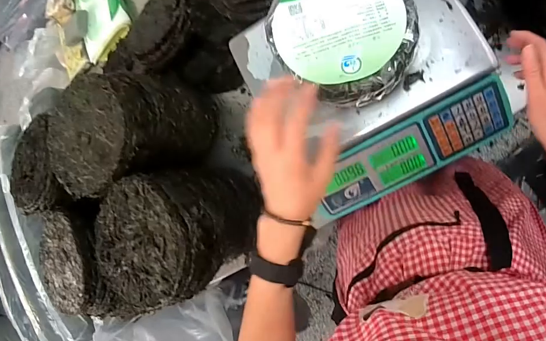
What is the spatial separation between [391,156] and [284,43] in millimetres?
219

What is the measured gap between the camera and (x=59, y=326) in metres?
0.88

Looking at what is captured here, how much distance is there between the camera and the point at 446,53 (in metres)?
0.41

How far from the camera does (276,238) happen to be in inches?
14.83

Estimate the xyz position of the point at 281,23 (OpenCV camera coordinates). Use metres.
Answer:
(0.007, -0.175, 0.399)

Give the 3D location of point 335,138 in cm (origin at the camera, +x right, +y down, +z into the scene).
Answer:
(6.3, -3.3, 36.1)

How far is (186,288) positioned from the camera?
484mm

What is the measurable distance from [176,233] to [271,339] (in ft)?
0.60

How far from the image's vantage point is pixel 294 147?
335 millimetres

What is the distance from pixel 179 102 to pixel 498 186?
1.992 feet

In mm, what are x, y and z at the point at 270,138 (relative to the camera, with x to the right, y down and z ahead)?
(-3, -31, 343)

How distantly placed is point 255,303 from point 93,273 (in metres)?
0.34

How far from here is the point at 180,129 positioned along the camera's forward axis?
2.199 ft

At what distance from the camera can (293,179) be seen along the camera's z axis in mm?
348

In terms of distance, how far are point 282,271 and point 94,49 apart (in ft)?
2.92

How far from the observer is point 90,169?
20.49 inches

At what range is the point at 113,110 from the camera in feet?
1.66

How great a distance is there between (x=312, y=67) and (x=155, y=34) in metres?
0.45
